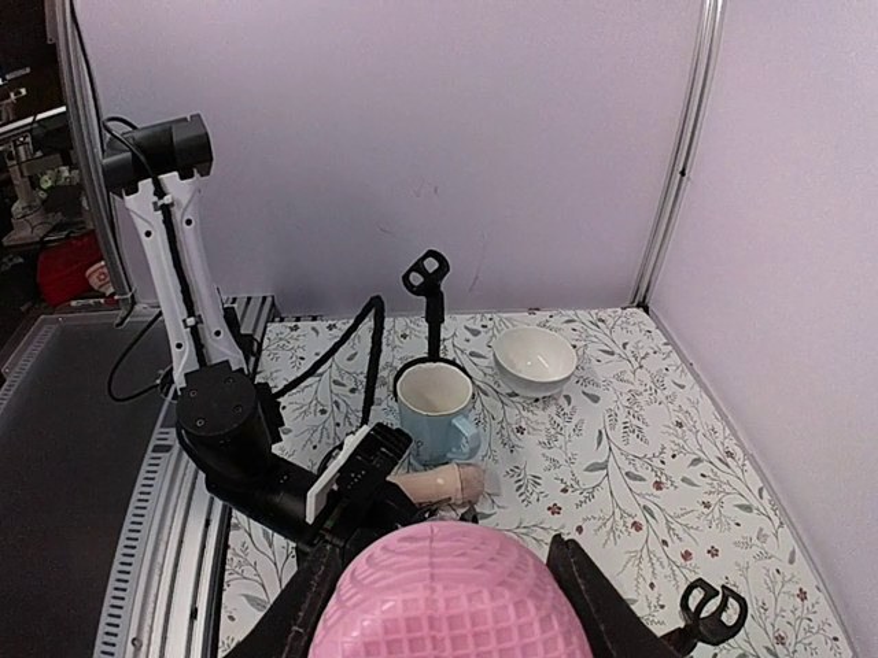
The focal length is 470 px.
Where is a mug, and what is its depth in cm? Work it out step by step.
Location: (434, 391)
Edge pixels: (401, 419), (469, 408)
Size in the image = √((469 - 401)² + (419 - 408)²) = 69 px
Actual size ≈ 7.5 cm
Distance = focal length × actual size / size in the image = 470 × 7.5 / 69 = 51.1 cm
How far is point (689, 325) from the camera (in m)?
0.77
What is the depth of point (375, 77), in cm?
62.4
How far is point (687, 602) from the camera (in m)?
0.25
